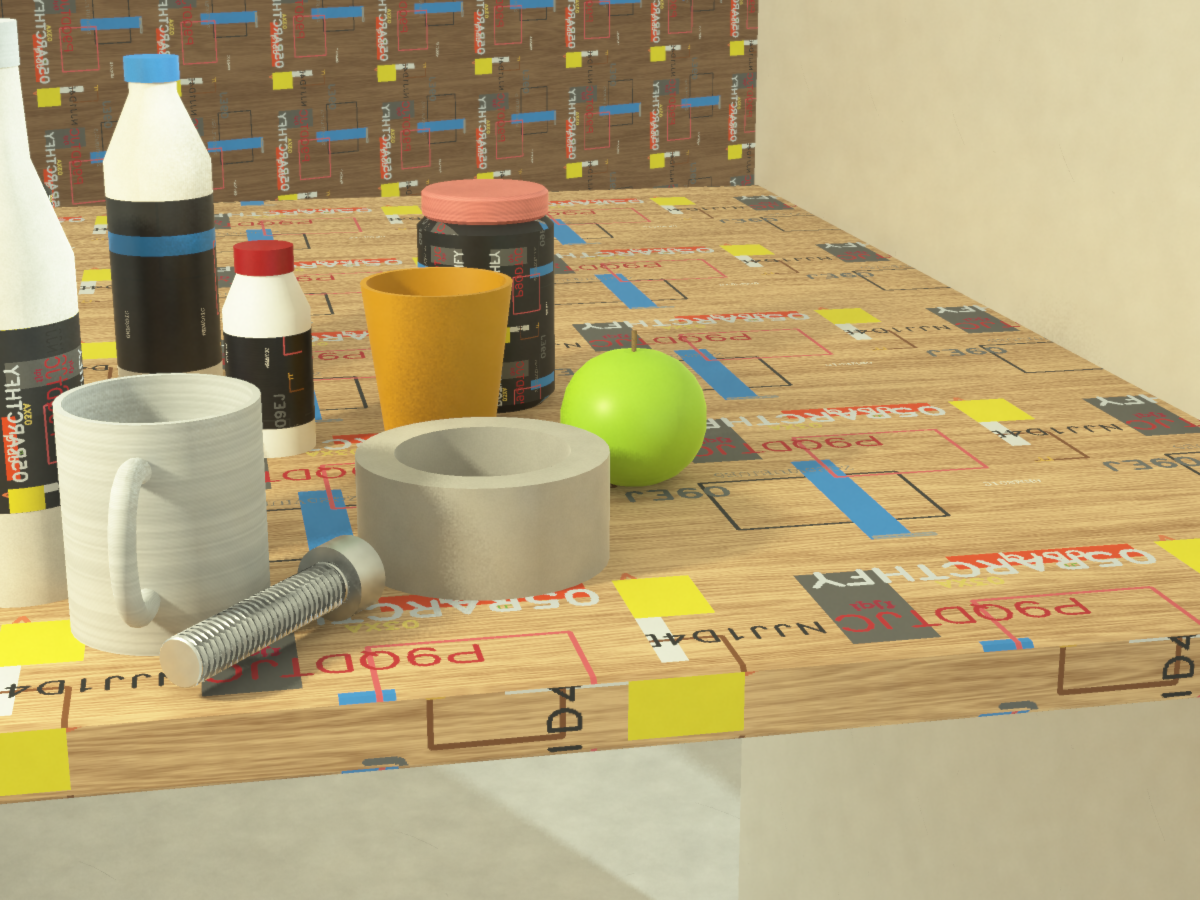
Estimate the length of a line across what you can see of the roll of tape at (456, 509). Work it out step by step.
Physical size ≈ 10.6 cm
Edges: (357, 509), (609, 509)
Size in the image = 609 - 357 = 252 px
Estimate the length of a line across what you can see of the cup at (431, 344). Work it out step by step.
Physical size ≈ 6.7 cm
Edges: (372, 352), (505, 335)
Size in the image = √((505 - 372)² + (352 - 335)²) = 134 px
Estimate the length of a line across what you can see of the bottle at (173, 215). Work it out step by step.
Physical size ≈ 5.8 cm
Edges: (107, 219), (213, 213)
Size in the image = √((213 - 107)² + (219 - 213)²) = 106 px
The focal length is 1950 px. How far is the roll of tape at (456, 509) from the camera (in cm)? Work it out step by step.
Depth = focal length × physical size / size in the image = 1950 × 10.6 / 252 = 82.0 cm
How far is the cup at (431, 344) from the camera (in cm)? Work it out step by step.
Depth = focal length × physical size / size in the image = 1950 × 6.7 / 134 = 97.5 cm
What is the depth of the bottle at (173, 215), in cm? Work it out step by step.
Depth = focal length × physical size / size in the image = 1950 × 5.8 / 106 = 106.7 cm
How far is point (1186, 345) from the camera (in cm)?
107.6
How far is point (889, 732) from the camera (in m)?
1.594
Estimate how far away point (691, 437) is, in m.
0.928
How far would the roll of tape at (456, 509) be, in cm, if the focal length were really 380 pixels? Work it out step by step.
Depth = focal length × physical size / size in the image = 380 × 10.6 / 252 = 16.0 cm
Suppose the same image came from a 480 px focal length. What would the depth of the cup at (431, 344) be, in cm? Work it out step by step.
Depth = focal length × physical size / size in the image = 480 × 6.7 / 134 = 24.0 cm
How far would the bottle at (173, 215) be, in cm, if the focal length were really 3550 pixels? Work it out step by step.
Depth = focal length × physical size / size in the image = 3550 × 5.8 / 106 = 194.2 cm
